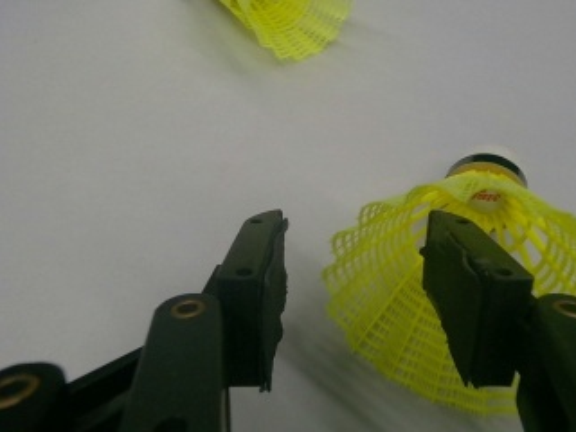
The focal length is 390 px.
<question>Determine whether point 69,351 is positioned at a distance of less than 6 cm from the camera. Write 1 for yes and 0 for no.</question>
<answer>0</answer>
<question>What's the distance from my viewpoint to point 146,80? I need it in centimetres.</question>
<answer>17.6 cm or so.</answer>
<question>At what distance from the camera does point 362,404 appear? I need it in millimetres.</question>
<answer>I'd estimate 101 mm.</answer>
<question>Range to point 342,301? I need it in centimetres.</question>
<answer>Roughly 11.1 cm.</answer>
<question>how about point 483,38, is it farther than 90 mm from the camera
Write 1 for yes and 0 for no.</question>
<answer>1</answer>
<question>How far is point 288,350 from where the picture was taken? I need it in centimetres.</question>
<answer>About 10.9 cm from the camera.</answer>
